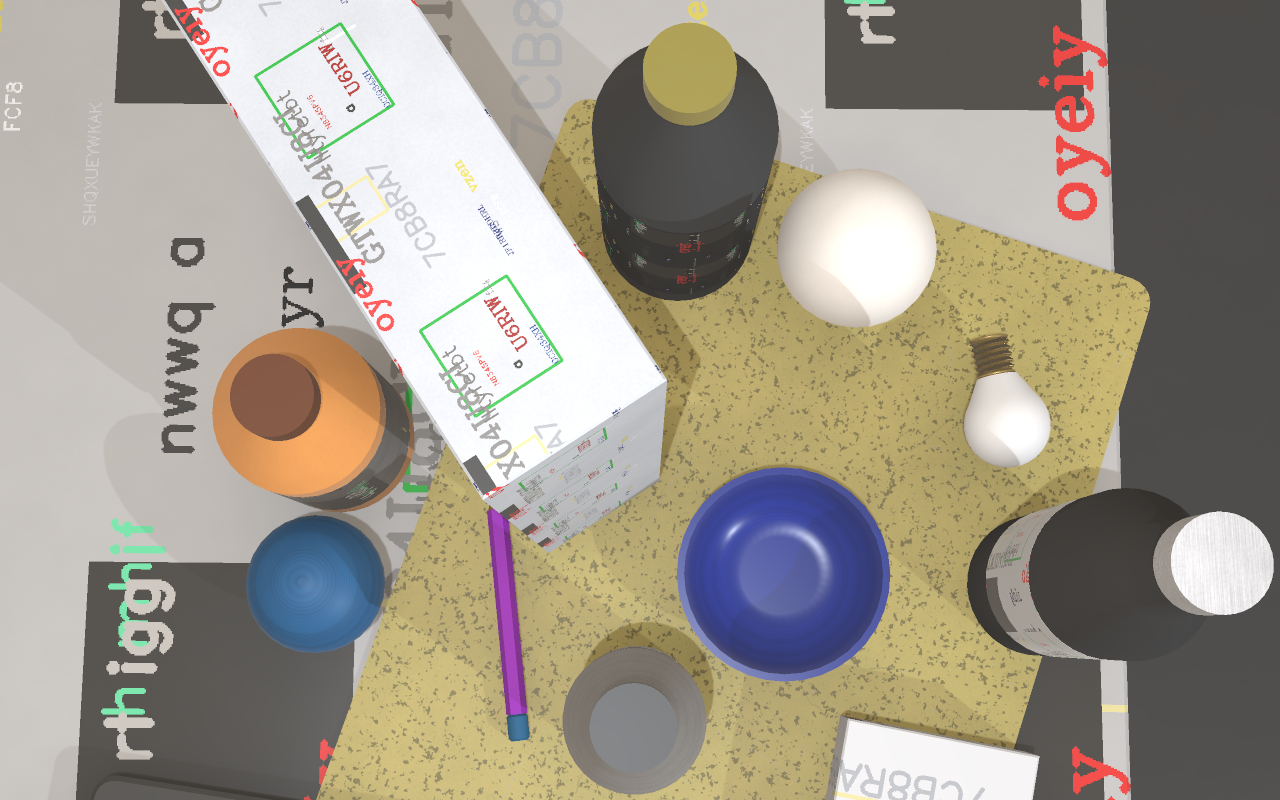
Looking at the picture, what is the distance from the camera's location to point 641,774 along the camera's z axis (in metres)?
0.584

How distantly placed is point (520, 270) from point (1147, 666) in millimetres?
1199

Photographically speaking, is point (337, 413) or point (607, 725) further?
point (337, 413)

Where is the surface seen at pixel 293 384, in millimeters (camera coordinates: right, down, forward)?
(-123, -6, 588)

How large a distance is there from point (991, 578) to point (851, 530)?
67 mm

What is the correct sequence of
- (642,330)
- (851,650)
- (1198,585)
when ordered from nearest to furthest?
(1198,585), (851,650), (642,330)

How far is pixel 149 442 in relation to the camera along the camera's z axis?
0.722 m

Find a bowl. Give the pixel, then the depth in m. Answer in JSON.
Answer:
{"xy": [783, 574], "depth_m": 0.707}

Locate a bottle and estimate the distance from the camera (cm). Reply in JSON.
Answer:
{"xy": [312, 421], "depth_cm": 59.7}

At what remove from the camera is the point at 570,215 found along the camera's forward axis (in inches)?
28.87

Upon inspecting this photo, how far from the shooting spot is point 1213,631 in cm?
149.6

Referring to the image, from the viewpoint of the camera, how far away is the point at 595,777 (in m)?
0.598

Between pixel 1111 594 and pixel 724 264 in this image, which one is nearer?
pixel 1111 594

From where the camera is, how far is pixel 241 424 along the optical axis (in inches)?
23.08

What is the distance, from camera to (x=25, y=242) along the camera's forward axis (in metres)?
0.734

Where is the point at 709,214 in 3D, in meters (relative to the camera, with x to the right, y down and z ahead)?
(0.025, -0.066, 0.583)

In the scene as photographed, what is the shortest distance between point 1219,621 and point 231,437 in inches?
44.38

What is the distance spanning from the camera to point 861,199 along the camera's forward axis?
668mm

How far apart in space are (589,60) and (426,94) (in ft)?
1.034
